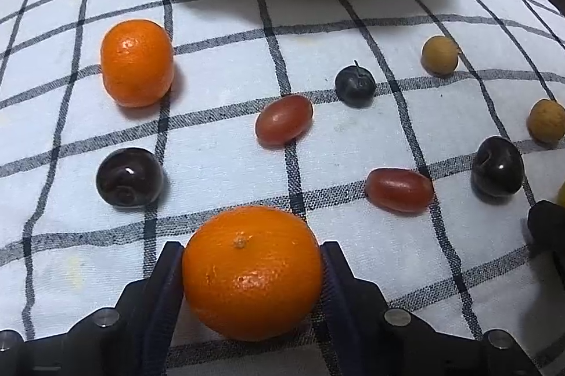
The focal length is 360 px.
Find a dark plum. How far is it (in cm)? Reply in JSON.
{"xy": [130, 177], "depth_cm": 13.9}
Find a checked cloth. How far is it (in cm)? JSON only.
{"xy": [1, 232], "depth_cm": 14.3}
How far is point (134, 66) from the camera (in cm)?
15.3
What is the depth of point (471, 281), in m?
0.13
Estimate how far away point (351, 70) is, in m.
0.17
